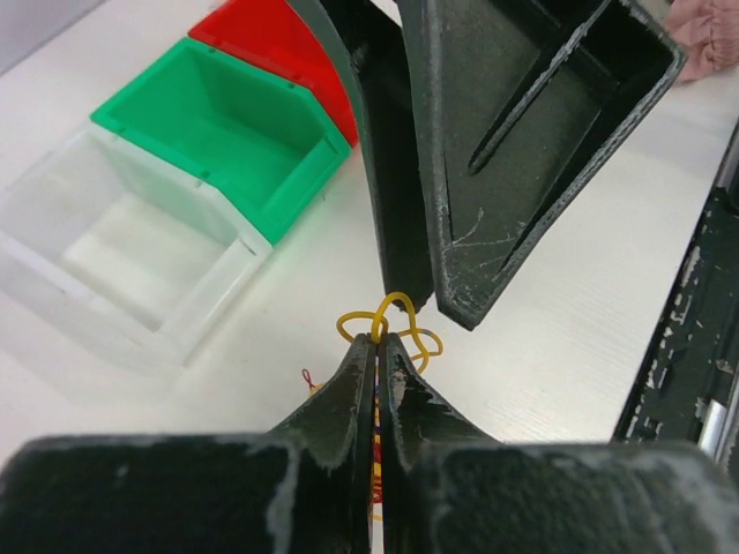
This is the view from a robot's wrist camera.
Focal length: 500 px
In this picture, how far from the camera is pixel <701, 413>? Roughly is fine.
0.37 meters

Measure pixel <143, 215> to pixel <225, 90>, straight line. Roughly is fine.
0.14 meters

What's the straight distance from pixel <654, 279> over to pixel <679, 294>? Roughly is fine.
0.02 meters

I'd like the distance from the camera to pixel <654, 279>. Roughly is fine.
0.42 meters

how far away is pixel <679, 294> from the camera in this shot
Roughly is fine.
0.42 meters

